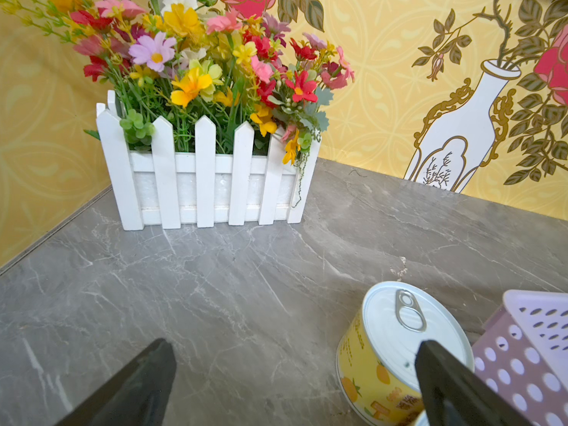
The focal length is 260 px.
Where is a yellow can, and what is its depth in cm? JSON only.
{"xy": [400, 318], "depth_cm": 18.1}
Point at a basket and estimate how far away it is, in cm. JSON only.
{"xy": [565, 350], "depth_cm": 23.8}
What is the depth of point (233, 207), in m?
0.29
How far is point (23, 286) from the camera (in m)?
0.21
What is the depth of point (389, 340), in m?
0.17
